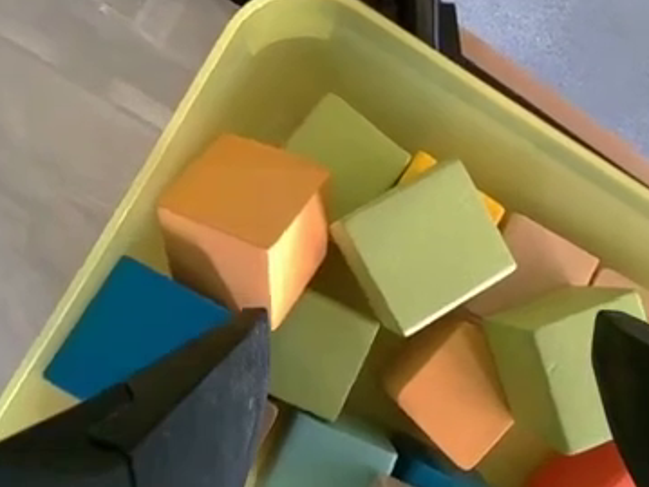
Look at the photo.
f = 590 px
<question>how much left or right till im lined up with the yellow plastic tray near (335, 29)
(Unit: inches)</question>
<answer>Lining my fingers up with the yellow plastic tray near (335, 29) takes a sideways move of 0.7in to the left.</answer>
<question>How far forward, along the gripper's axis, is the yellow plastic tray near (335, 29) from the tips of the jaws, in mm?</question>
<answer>Depth-wise, along the approach, the yellow plastic tray near (335, 29) lies in front of the fingers by 45mm.</answer>
